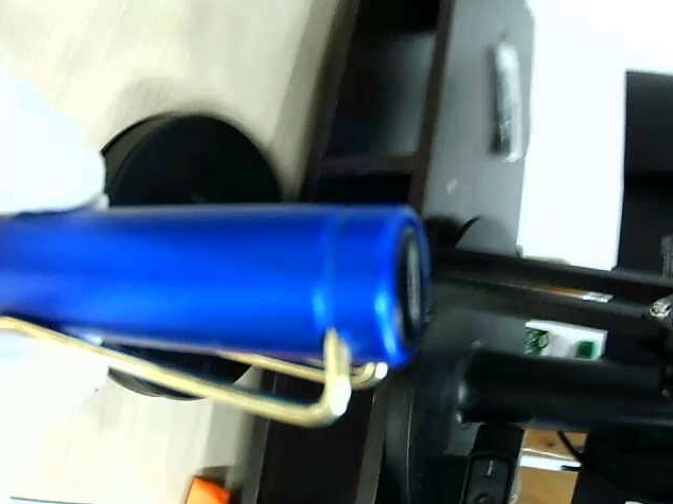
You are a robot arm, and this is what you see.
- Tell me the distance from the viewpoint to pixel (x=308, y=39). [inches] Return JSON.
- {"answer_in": 17}
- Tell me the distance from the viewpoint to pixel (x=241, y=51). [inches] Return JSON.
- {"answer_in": 15}
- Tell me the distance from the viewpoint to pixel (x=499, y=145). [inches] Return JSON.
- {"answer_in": 18}
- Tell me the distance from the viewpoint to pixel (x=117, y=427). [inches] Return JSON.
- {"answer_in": 12}
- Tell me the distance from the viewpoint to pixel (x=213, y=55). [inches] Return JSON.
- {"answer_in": 14}
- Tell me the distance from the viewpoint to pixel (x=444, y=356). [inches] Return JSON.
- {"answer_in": 13}
